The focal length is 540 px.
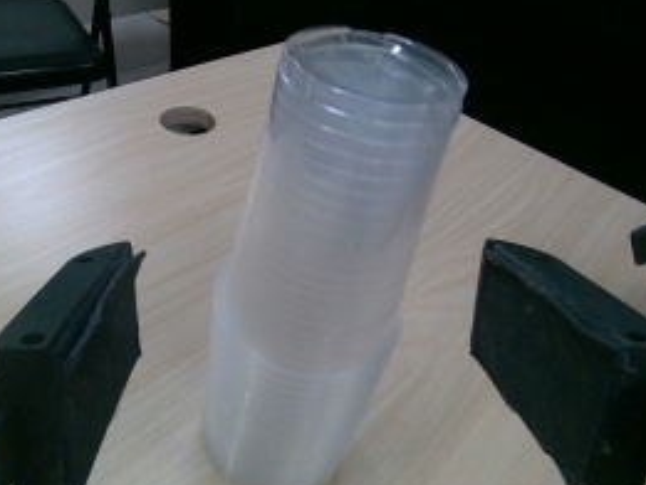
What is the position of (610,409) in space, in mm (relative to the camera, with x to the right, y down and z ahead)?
(36, 21, 73)

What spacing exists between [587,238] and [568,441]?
1.342 ft

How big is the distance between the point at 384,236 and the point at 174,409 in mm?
161

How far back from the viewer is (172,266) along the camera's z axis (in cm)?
33.0

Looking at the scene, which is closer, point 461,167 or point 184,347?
point 184,347

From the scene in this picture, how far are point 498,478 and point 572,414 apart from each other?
0.221m

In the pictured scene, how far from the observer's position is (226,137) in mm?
456

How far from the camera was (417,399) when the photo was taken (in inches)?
11.72

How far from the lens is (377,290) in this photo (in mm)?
172

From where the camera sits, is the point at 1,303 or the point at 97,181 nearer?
the point at 1,303

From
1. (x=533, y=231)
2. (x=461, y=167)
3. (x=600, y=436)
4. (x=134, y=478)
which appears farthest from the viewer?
(x=461, y=167)

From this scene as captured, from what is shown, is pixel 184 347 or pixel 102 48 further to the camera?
pixel 102 48

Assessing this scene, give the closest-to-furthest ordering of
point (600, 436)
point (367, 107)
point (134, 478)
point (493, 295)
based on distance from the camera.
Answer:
point (600, 436)
point (493, 295)
point (367, 107)
point (134, 478)

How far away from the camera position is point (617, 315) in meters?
0.079

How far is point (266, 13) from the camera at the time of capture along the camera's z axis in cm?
128.7

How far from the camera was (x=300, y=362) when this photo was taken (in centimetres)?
18.1

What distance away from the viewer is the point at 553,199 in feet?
1.591

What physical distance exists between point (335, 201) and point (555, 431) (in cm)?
8.0

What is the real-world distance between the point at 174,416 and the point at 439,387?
0.146 metres

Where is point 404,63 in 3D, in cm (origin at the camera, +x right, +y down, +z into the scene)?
(2.2, -5.0, 15.3)

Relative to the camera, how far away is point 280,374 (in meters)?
0.185

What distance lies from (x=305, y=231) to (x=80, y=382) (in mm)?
91

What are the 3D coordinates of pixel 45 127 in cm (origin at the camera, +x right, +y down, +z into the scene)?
(-22.6, -9.4, 41.3)
